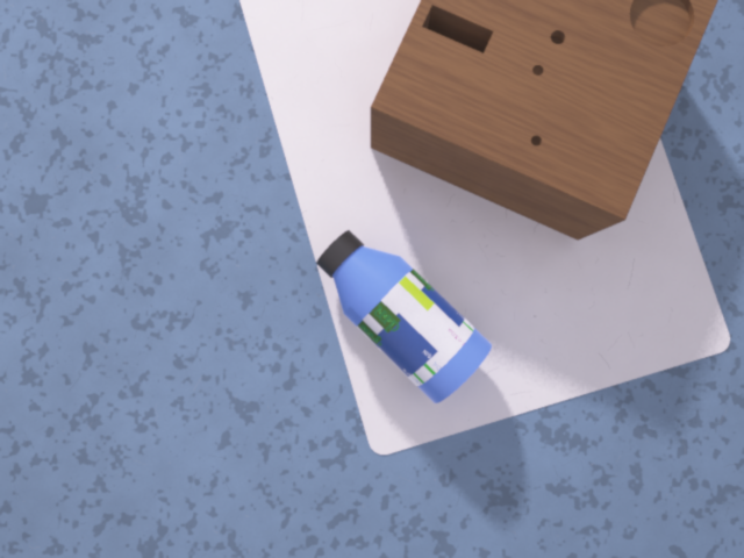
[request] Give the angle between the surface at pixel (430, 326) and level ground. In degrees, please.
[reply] 12°
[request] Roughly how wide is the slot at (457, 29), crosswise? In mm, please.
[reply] 14 mm
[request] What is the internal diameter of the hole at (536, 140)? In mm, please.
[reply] 6 mm
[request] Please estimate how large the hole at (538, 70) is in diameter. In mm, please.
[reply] 6 mm
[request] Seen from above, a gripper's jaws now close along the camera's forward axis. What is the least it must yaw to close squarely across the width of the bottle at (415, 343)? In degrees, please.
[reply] 44°
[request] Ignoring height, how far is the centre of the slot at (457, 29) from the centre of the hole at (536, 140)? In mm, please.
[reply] 78 mm
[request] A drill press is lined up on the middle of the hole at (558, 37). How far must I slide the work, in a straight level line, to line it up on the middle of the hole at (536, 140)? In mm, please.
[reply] 62 mm
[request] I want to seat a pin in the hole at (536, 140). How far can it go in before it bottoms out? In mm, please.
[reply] 5 mm
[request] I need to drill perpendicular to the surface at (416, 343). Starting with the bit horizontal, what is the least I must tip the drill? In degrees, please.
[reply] 72°
